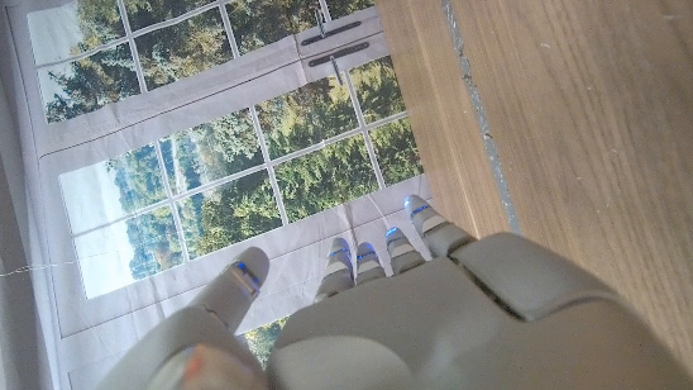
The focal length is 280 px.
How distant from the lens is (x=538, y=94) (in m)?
0.199

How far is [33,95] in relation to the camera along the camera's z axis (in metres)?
0.611

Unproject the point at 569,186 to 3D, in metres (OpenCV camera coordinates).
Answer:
(0.155, -0.005, 0.189)

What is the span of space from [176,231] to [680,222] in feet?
2.107

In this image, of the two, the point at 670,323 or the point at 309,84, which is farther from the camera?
the point at 309,84

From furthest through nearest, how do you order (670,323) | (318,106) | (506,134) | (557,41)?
(318,106), (506,134), (557,41), (670,323)

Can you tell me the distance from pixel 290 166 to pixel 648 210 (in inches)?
19.60

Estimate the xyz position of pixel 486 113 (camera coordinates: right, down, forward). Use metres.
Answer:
(0.136, -0.072, 0.273)

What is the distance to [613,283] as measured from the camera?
17.0 centimetres

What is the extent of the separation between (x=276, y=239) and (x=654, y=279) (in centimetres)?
49.5

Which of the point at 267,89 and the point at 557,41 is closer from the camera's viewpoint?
the point at 557,41

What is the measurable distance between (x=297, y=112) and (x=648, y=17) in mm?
509

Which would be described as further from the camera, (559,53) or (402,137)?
(402,137)

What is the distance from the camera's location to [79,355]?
1.710 feet

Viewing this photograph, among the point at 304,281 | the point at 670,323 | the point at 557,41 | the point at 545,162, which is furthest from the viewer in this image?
the point at 304,281

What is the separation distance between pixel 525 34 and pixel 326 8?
49.4cm

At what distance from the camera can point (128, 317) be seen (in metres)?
0.529

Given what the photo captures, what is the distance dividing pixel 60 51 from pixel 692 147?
92.5 centimetres

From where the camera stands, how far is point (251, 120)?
0.576 metres

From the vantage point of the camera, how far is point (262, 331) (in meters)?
0.513

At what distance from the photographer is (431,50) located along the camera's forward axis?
0.363m

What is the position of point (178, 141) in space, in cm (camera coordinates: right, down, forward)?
(-32.7, -9.5, 57.8)

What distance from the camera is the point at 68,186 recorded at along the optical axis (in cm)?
57.6
